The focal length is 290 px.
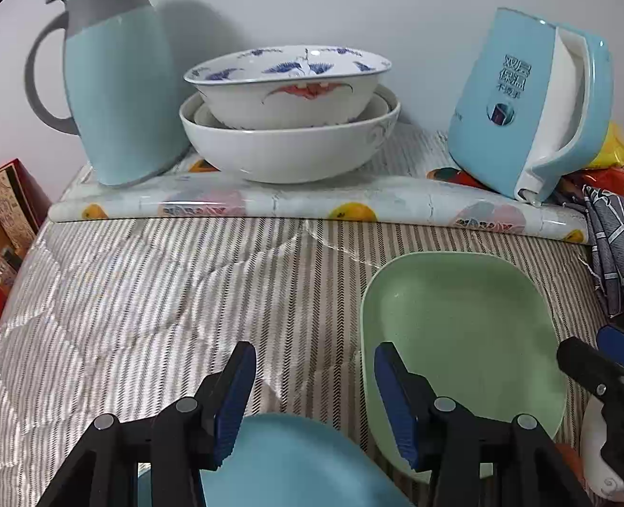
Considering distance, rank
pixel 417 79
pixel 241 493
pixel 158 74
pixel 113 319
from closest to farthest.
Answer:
pixel 241 493, pixel 113 319, pixel 158 74, pixel 417 79

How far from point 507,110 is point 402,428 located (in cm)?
27.2

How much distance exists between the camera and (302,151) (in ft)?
0.609

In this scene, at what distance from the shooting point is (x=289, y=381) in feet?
0.525

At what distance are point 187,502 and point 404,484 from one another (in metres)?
0.136

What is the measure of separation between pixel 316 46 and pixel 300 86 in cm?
16.9

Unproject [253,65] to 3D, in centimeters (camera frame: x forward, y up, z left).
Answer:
(26.9, 20.9, 6.5)

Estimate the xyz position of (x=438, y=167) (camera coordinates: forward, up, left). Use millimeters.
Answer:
(288, 96, -138)

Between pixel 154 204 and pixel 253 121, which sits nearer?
pixel 253 121

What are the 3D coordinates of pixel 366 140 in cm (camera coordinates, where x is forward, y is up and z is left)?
(19.4, 8.1, -3.9)

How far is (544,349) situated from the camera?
0.490 feet

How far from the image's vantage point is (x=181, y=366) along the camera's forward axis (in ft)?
0.536

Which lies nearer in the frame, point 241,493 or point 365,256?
point 241,493

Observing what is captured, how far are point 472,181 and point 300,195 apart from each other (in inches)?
7.44

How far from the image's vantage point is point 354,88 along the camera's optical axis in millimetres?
181

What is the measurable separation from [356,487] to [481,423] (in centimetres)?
7.1

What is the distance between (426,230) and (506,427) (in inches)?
7.41

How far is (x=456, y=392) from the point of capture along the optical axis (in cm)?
15.3

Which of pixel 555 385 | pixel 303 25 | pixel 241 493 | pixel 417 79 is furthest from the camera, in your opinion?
pixel 417 79

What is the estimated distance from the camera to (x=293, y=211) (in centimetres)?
22.5

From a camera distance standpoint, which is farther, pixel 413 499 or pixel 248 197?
pixel 248 197

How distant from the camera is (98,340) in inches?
6.64

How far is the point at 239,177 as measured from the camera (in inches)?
9.47
